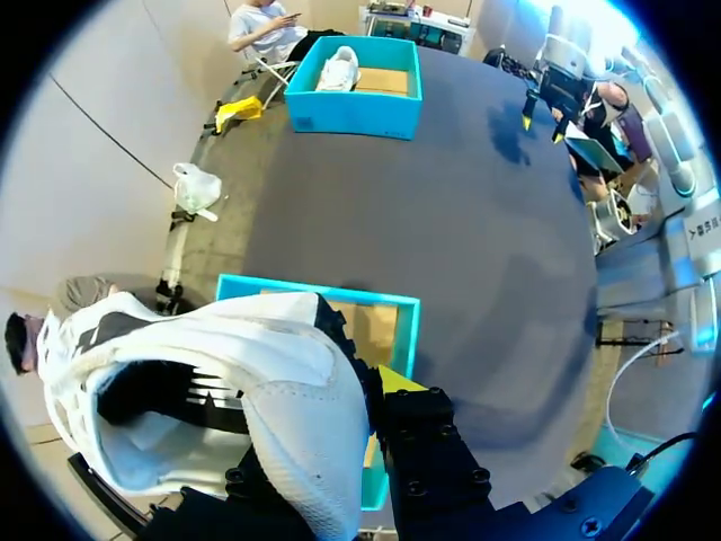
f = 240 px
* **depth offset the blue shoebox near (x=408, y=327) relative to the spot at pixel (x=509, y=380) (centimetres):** -8.8
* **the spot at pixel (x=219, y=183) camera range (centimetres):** 134.6
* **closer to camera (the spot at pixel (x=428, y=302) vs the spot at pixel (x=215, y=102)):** spot at pixel (x=428, y=302)
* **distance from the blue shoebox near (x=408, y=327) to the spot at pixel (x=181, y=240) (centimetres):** 164.1
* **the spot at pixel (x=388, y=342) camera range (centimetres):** 43.6
